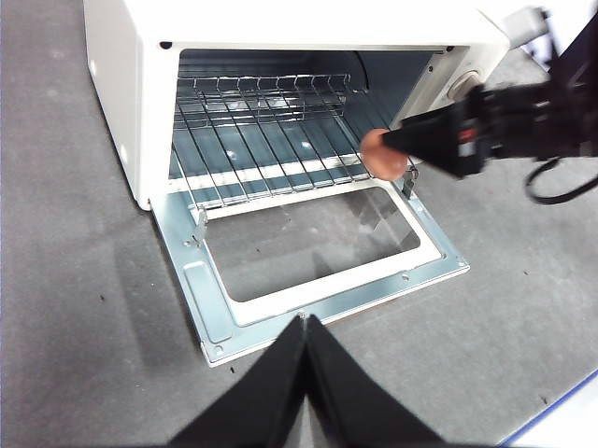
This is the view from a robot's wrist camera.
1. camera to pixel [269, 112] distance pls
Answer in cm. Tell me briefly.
That's 53.3 centimetres.
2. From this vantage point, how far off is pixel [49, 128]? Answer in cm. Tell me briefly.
Looks like 43.6 centimetres.
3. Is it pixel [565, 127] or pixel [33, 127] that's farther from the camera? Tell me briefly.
The more distant is pixel [33, 127].
